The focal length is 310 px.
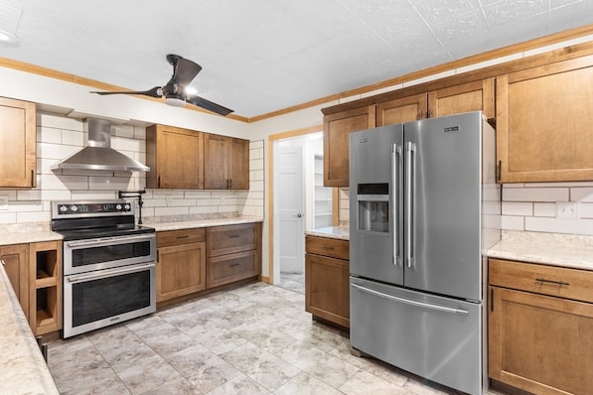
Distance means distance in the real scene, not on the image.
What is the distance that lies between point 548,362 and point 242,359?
6.58 feet

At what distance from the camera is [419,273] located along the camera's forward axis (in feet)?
6.70

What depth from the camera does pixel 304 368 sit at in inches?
88.3

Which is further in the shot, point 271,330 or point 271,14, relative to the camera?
point 271,330

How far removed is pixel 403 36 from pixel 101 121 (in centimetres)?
306

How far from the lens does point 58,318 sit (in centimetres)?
264

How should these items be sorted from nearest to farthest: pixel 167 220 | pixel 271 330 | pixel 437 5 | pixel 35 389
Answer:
pixel 35 389
pixel 437 5
pixel 271 330
pixel 167 220

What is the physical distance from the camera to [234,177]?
4.41 meters

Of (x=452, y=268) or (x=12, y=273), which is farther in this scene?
(x=12, y=273)

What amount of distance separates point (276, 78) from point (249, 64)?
414 mm

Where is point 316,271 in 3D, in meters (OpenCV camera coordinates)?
(0.19, 0.72, 2.96)

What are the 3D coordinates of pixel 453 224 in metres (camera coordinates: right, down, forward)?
(0.98, 0.17, 1.90)

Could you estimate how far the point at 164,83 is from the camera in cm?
316

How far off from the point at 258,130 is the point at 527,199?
338cm

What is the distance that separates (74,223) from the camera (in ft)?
10.3

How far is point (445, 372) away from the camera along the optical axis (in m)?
1.94

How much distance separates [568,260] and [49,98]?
4.17 metres

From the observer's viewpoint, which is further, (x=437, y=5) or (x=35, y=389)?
(x=437, y=5)

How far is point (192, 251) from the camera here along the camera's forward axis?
3.61m

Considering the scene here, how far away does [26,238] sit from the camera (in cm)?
254

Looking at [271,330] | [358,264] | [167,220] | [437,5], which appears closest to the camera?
[437,5]

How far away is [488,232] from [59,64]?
145 inches

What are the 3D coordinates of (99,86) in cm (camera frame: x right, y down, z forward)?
(-200, -112, 314)
